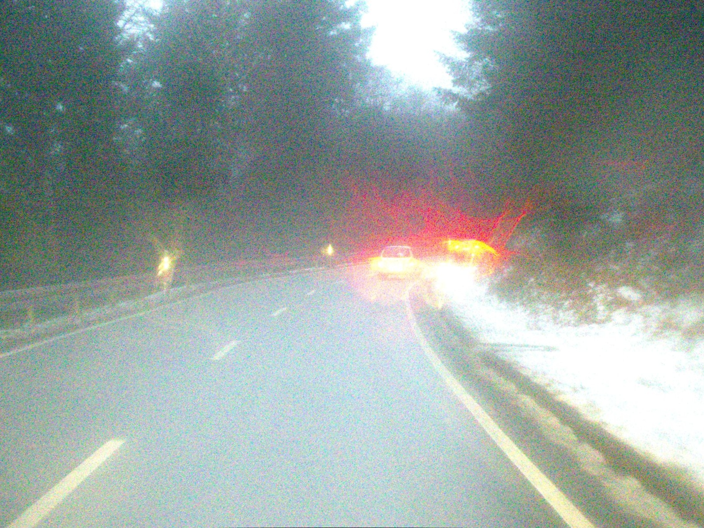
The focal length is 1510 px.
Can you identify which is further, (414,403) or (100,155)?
(100,155)

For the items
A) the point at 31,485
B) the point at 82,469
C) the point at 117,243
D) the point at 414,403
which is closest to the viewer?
the point at 31,485

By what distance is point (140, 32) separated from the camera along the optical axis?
5860 centimetres

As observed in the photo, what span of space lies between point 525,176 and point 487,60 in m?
6.75

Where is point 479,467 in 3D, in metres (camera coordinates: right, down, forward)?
(0.89, 1.40, 10.48)

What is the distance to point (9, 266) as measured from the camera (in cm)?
4387

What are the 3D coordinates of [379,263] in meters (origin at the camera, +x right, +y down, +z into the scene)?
(1.12, -0.02, 61.62)

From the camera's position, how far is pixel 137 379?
56.2 ft

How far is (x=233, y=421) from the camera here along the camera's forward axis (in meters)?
13.5

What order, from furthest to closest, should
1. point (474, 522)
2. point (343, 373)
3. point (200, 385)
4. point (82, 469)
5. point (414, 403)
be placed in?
point (343, 373) → point (200, 385) → point (414, 403) → point (82, 469) → point (474, 522)

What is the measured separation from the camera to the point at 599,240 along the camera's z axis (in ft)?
102

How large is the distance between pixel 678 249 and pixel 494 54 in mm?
29439

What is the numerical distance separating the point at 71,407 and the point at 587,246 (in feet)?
70.4

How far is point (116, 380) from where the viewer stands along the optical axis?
16.9m

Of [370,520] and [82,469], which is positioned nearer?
[370,520]

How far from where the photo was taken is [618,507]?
939 cm

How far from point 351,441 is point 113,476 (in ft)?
8.29

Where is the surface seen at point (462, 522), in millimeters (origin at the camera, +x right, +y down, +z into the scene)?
(614, 1431, 8400)

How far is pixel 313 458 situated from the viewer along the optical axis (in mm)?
11049

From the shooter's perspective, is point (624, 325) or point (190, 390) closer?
point (190, 390)

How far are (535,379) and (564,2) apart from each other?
58.5 ft

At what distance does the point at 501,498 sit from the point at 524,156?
162ft

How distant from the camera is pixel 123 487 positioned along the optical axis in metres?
9.55
